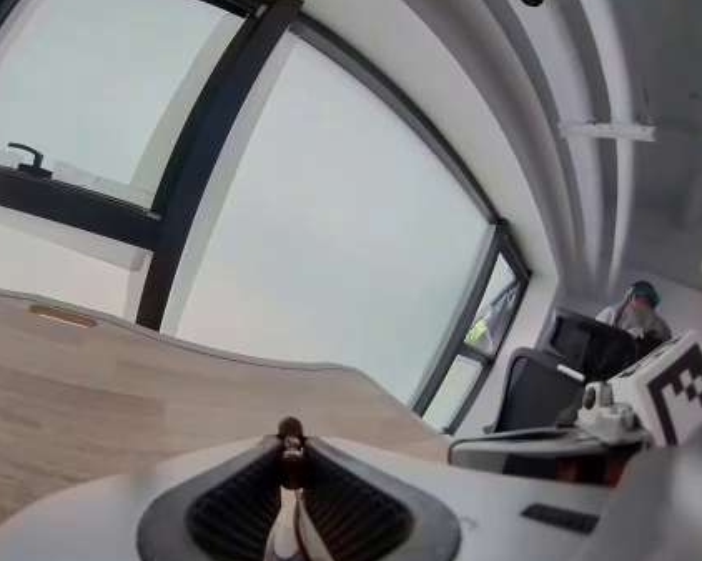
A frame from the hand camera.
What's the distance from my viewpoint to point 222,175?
approx. 69.3 cm
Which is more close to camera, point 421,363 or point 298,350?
point 298,350
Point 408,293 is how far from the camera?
approx. 132.8 cm
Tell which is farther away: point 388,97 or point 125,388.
point 388,97
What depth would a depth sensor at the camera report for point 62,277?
approx. 42.8 cm
